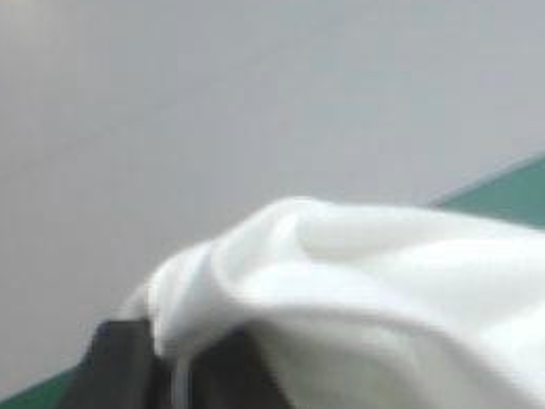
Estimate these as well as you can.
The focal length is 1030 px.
the point at <124, 220> z-depth - 7.9 feet
spatial distance the point at <312, 13> to the point at <356, 184> - 2.5 feet
real distance the point at <124, 220> to the point at <259, 113> - 1.4 feet
deeper of the point at <80, 44> and the point at <356, 184> - The point at <80, 44>
front-most of the point at <259, 113>, the point at <3, 401> - The point at <3, 401>
depth of the point at <395, 130> - 7.3 feet
sensor-to-point at <312, 13> distance - 9.0 feet
